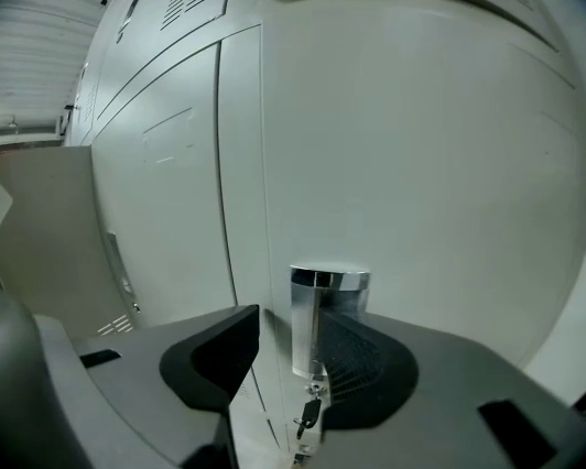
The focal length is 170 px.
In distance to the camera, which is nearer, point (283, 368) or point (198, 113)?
point (198, 113)

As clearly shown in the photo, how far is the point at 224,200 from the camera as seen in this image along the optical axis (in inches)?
3.62

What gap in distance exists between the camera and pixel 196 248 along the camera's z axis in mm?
110

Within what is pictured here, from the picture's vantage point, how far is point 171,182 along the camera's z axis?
101 millimetres

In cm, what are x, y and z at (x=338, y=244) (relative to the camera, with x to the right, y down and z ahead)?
(2.3, 0.5, 8.1)

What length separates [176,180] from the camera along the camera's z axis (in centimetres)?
9.9

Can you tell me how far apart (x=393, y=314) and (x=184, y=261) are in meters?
0.151

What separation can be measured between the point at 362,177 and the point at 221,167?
0.248 feet

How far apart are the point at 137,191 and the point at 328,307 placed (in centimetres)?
19.3

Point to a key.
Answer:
(308, 415)

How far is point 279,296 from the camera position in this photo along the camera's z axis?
0.100m

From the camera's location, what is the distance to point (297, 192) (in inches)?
3.10

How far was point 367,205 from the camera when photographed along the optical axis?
2.82 inches

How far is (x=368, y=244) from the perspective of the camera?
0.251ft

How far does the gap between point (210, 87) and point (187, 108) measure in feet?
0.073

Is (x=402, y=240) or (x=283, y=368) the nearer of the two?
(x=402, y=240)

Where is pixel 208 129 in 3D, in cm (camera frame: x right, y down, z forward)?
(-5.0, -6.2, 8.2)

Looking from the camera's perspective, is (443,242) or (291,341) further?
(291,341)
